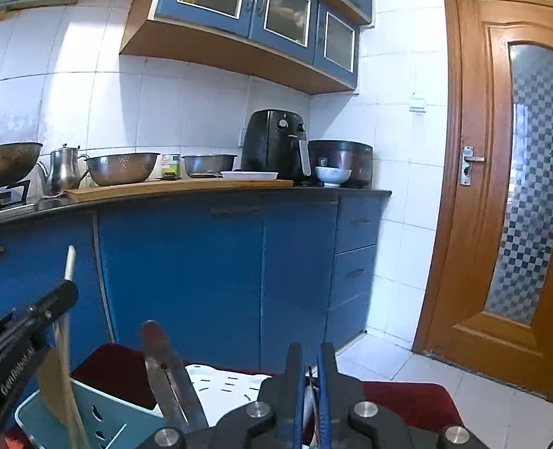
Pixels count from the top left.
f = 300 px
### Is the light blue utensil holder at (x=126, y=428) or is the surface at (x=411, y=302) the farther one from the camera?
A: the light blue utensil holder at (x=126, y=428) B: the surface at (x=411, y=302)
B

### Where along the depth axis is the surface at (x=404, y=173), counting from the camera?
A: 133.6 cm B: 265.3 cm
A

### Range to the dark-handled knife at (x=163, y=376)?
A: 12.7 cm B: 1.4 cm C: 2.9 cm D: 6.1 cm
A

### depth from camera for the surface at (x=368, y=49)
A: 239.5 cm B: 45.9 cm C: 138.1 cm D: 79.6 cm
C

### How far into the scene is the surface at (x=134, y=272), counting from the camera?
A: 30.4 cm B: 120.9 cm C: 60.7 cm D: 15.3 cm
C

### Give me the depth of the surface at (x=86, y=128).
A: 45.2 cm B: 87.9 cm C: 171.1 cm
B

